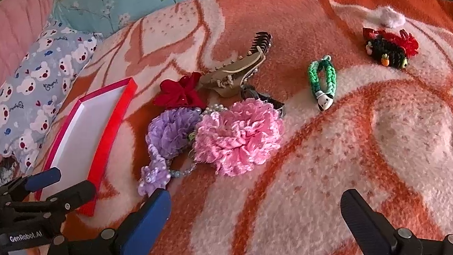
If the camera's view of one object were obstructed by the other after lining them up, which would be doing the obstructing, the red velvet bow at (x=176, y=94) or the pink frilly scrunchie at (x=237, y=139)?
The pink frilly scrunchie
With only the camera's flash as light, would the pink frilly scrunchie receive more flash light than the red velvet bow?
Yes
